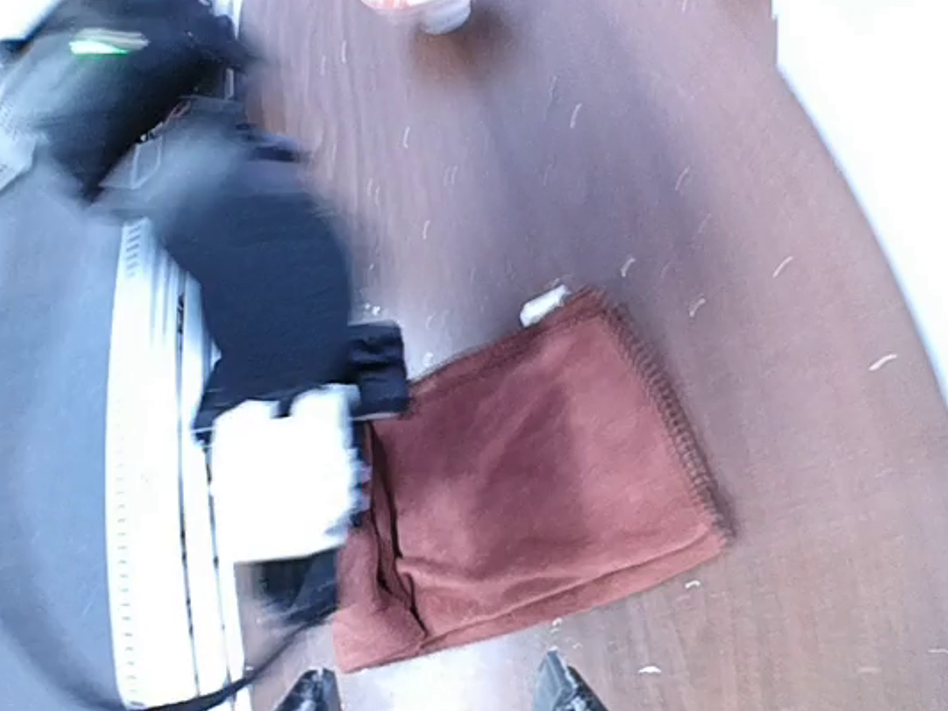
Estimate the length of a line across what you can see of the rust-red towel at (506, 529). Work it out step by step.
True size ≈ 15.6 cm
Edge pixels: (436, 371), (546, 618)
Apparent size = √((546 - 436)² + (618 - 371)²) = 270 px
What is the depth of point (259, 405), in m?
0.240
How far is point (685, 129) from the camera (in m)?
0.350
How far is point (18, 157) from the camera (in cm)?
63.7
